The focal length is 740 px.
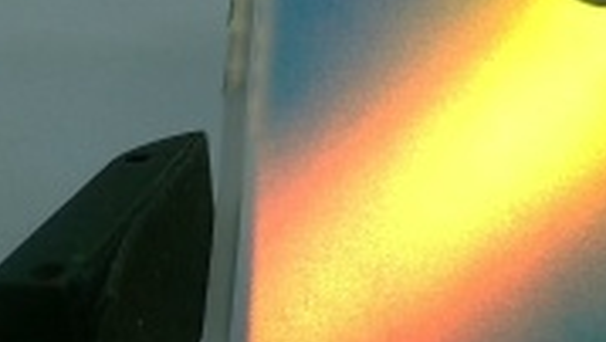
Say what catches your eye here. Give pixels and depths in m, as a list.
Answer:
- phone case [495, 255]: 0.080 m

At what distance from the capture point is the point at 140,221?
0.078 meters

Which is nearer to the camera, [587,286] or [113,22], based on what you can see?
[587,286]

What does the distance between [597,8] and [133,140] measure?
0.431 feet

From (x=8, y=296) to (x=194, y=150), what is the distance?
0.100 ft

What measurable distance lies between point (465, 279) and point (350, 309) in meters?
0.013

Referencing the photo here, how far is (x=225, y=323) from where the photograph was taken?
8.2 centimetres

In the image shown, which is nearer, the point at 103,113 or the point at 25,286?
the point at 25,286

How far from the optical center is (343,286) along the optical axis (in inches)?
3.20

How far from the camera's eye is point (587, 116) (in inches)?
3.37

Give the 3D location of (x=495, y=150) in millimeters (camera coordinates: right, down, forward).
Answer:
(23, -2, 86)

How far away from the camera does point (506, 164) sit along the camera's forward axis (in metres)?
0.085

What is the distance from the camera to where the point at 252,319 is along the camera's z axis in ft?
0.264

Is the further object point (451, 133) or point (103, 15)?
point (103, 15)

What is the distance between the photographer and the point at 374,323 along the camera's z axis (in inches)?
3.09

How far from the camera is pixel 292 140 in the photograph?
0.091 meters

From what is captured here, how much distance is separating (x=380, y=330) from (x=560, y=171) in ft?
0.092

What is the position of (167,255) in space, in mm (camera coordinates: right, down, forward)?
(-14, 9, 83)
